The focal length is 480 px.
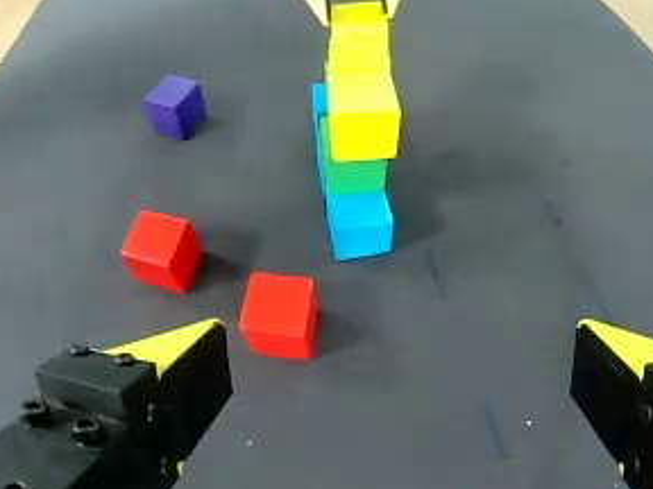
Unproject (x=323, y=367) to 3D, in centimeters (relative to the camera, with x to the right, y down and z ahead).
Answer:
(-0.3, 6.0, 22.7)

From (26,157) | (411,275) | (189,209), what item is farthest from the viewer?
(26,157)

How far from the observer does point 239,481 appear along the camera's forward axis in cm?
19.7

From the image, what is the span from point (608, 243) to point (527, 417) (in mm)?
123

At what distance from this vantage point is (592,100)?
1.074ft

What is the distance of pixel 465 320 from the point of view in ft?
0.77

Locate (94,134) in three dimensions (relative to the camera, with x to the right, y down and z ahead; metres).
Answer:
(-0.181, -0.074, 0.330)

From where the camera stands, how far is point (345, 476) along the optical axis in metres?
0.20

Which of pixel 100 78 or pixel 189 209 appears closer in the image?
pixel 189 209

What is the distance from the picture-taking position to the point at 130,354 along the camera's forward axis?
0.297ft

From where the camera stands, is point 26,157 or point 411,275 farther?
point 26,157

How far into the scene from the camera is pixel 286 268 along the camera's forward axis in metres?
0.26

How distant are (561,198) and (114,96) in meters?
0.35

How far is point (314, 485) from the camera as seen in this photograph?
195 millimetres

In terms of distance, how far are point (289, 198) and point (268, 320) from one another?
0.10 metres

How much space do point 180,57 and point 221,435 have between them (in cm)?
30.9

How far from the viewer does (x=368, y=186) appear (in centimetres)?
24.1

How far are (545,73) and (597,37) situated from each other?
108mm

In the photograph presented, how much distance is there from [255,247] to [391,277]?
7.7 cm

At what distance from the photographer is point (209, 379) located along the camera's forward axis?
0.11m

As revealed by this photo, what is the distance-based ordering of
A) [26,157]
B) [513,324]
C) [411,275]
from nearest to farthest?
[513,324] → [411,275] → [26,157]

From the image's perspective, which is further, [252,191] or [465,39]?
[465,39]

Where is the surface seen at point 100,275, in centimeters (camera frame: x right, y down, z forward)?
(-13.3, 2.2, 26.1)
